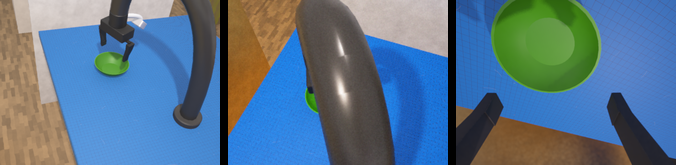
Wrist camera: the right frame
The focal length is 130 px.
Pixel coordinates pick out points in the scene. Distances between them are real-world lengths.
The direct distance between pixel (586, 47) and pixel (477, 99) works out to 0.24 m.
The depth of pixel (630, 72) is 0.21 m.
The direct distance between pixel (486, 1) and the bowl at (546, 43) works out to 0.08 m.
